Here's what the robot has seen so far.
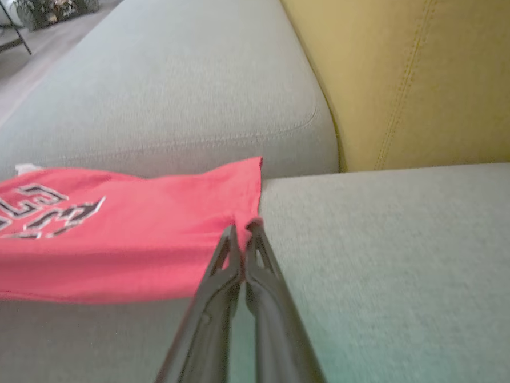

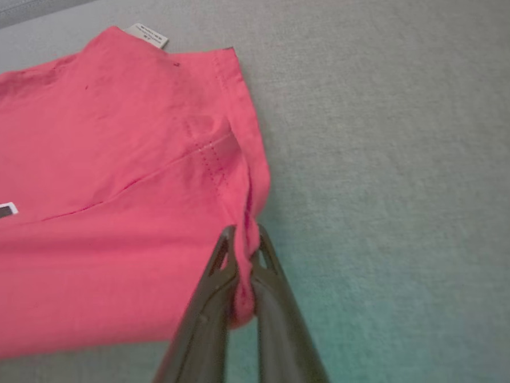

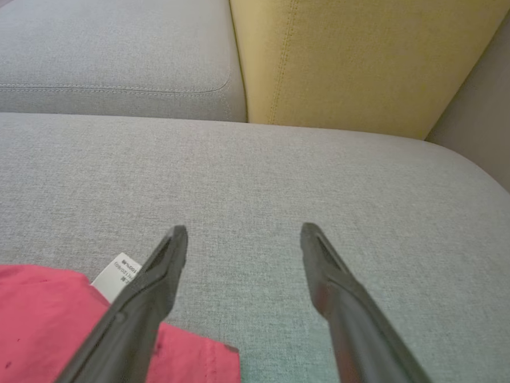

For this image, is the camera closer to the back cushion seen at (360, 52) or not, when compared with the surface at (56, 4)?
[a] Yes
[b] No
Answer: [a] Yes
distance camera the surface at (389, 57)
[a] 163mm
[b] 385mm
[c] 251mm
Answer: [b] 385mm
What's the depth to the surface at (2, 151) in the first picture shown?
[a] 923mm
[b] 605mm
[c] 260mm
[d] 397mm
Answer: [d] 397mm
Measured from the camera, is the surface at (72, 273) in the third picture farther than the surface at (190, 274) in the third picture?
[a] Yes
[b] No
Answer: [b] No
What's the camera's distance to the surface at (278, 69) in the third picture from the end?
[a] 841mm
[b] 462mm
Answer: [b] 462mm
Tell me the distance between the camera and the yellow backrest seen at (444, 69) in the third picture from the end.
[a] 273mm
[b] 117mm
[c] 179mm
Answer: [a] 273mm
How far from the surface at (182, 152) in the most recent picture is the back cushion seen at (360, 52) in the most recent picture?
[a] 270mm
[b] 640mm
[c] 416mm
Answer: [a] 270mm
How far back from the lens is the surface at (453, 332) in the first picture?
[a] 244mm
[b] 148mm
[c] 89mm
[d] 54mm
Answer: [b] 148mm
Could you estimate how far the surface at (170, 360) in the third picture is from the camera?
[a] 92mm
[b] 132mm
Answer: [b] 132mm
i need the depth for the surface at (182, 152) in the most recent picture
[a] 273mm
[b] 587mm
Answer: [a] 273mm
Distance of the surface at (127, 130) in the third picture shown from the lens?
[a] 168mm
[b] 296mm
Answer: [b] 296mm
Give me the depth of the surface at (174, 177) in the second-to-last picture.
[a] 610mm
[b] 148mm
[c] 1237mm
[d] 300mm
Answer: [b] 148mm
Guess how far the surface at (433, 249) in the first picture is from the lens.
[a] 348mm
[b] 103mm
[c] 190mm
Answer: [c] 190mm
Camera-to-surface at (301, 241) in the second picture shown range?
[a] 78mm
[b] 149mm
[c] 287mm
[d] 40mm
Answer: [b] 149mm
